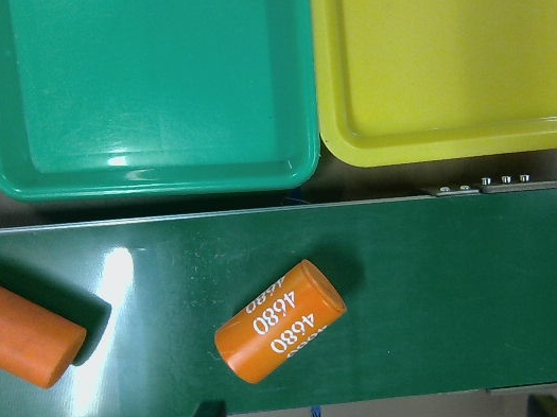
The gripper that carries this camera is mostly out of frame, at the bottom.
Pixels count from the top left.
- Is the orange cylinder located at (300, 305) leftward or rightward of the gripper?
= left
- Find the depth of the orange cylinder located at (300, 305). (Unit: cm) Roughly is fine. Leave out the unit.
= 33
